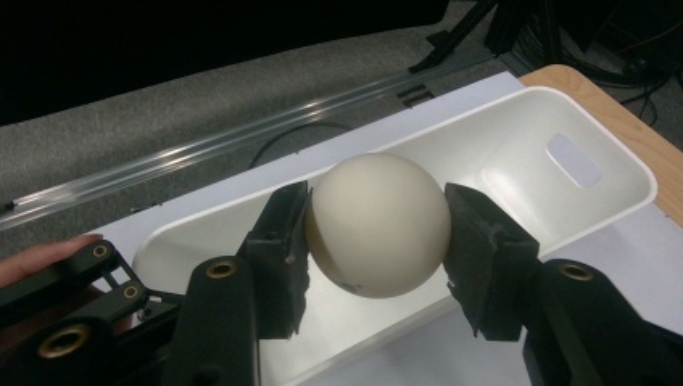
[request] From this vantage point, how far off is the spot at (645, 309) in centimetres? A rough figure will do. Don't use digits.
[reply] twenty-five centimetres
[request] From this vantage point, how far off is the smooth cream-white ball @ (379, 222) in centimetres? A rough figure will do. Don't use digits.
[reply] eight centimetres
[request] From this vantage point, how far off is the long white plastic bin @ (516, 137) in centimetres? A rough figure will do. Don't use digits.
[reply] twenty-seven centimetres
